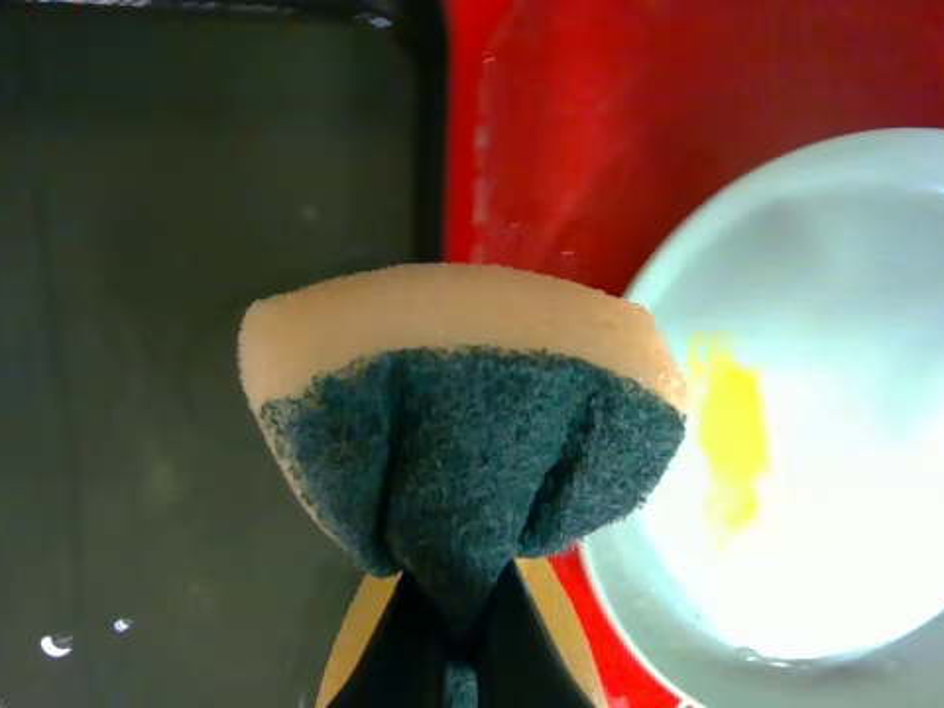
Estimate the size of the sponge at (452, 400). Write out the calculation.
True size ≈ 4.4 cm
Opposite edges: (309, 512), (593, 291)
Size in the image = sqrt((593 - 309)^2 + (512 - 291)^2) = 360 px
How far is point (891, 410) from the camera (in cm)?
20.7
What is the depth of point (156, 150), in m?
0.18
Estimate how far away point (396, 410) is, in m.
0.07
